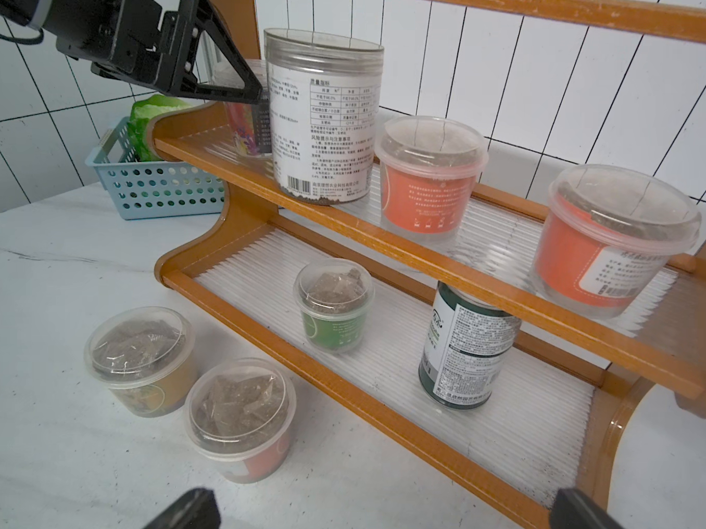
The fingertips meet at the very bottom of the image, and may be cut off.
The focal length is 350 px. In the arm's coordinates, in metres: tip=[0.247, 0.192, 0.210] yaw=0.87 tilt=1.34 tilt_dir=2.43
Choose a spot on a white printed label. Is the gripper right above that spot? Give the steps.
White printed label: at (323, 107)
Spot straight below the gripper: below the image
Offset right in the image ≈ -0.050 m
Offset up in the image ≈ 0.226 m
Image right, in the arm's axes = (cos(yaw), sin(yaw)) = (cos(0.87), sin(0.87)) = (0.645, 0.764)
Image up, in the arm's axes = (-sin(yaw), cos(yaw)) = (-0.764, 0.645)
Move = offset right · image right + offset up · image up = -0.050 · (0.645, 0.764) + 0.226 · (-0.764, 0.645) = (-0.205, 0.108) m
New position = tip + move = (0.247, 0.192) + (-0.205, 0.108) = (0.042, 0.300) m
Length of the move = √((-0.205)² + 0.108²) = 0.232 m
Lined up (within 0.02 m)? 0.232 ≥ 0.02, so no
